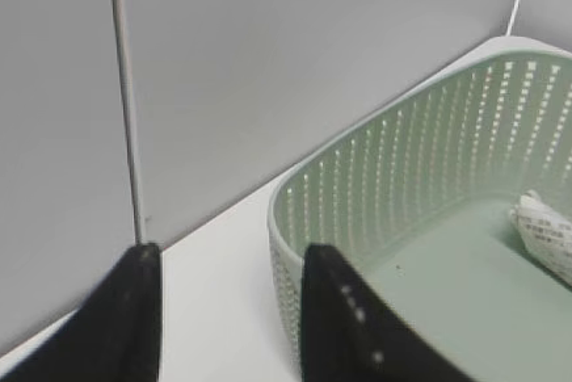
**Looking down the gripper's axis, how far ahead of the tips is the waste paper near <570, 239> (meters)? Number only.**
0.251

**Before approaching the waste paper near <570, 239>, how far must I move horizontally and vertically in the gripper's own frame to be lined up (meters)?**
0.214 right, 0.139 down

